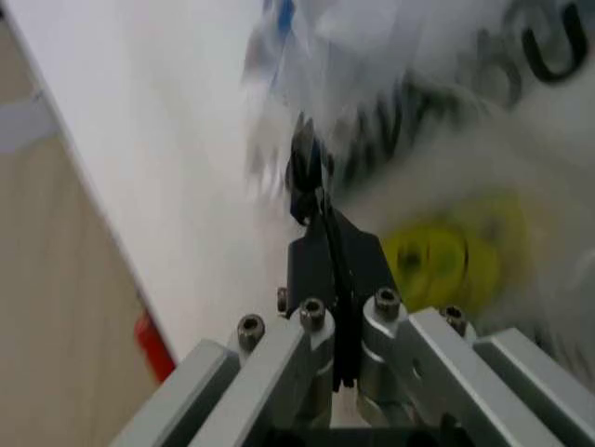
the spot at pixel column 67, row 59 observed depth (centimeters) = 67.9
more distant: the spot at pixel column 65, row 44 or the spot at pixel column 234, row 232 = spot at pixel column 65, row 44
the spot at pixel column 445, row 134 depth estimate (centimeters) = 21.5
